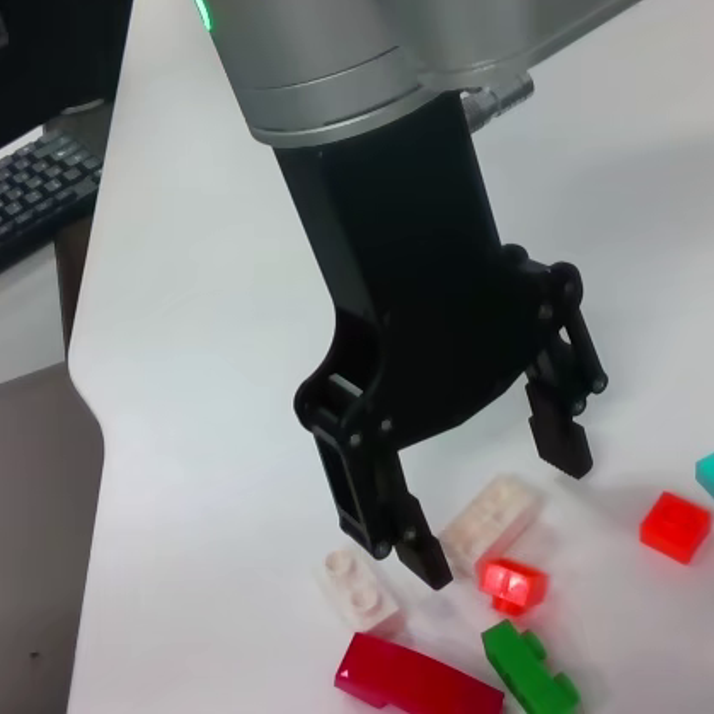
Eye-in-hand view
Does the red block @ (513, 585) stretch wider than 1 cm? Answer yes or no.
Yes

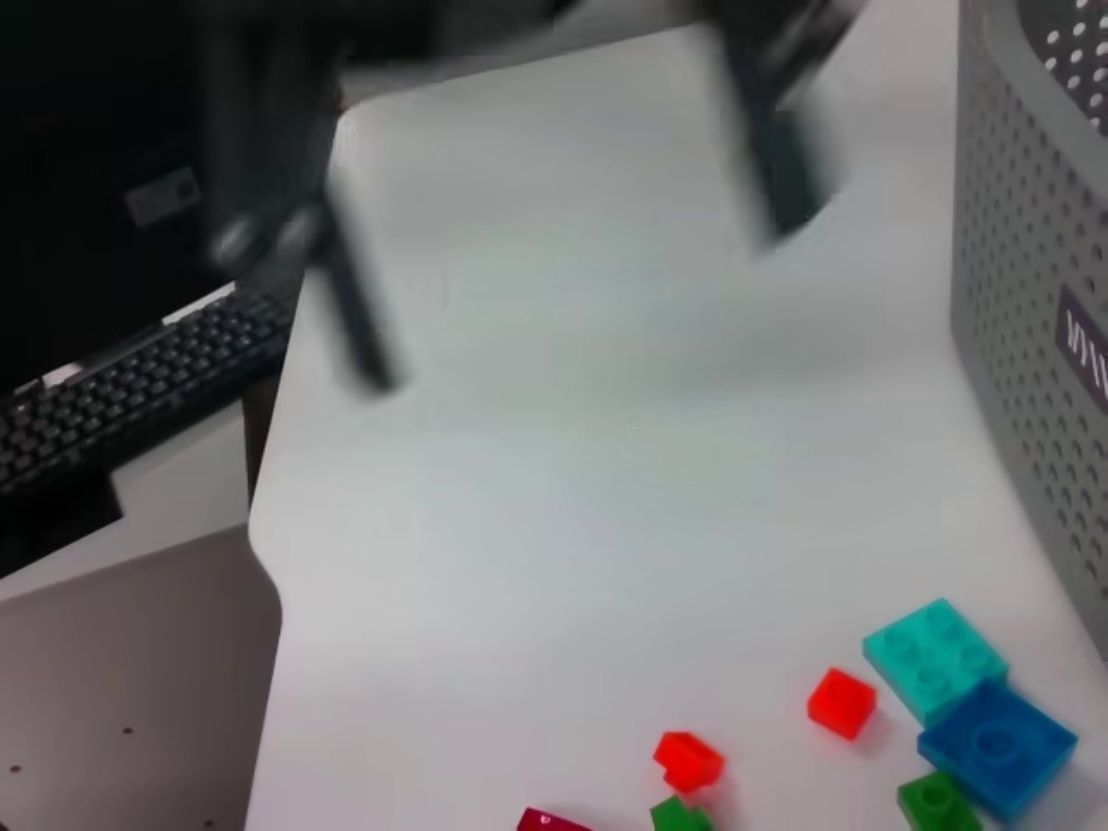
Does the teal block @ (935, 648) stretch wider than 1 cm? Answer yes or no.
Yes

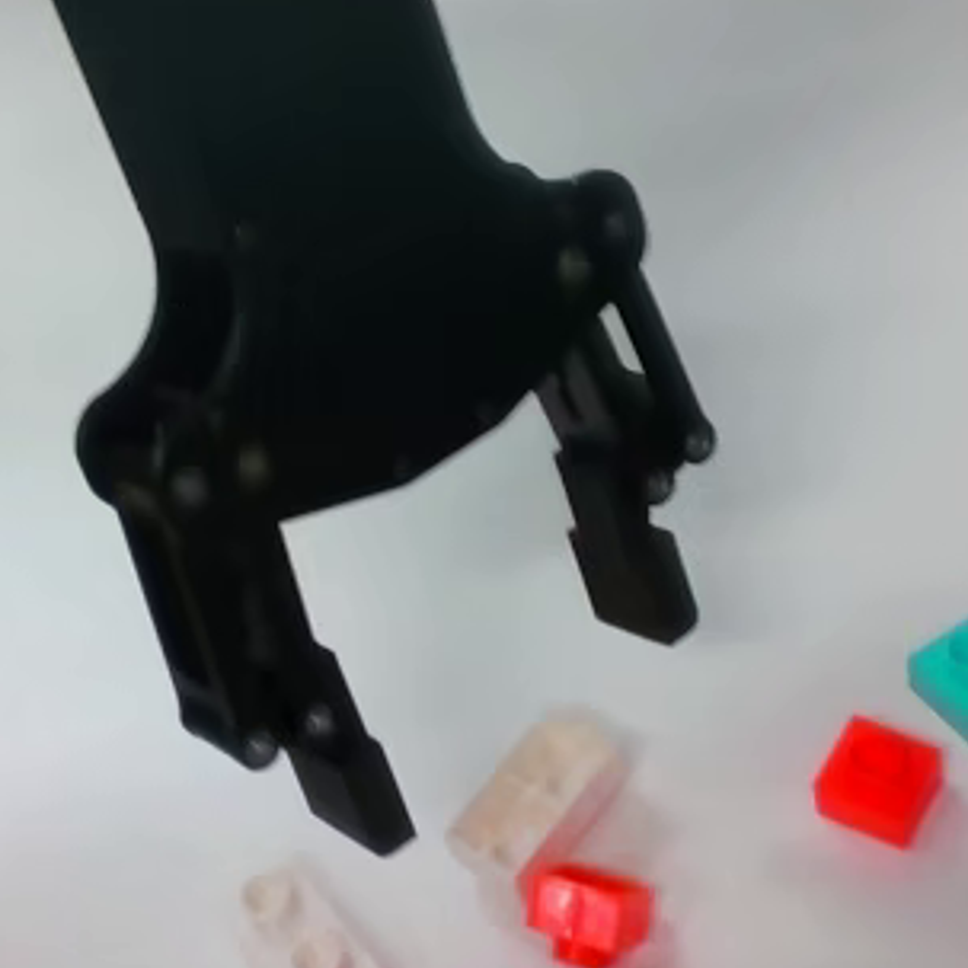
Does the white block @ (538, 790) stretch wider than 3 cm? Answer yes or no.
No

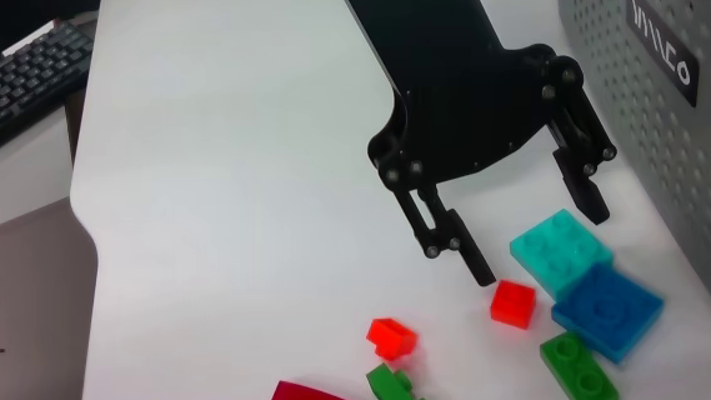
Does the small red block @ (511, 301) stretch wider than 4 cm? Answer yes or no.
No

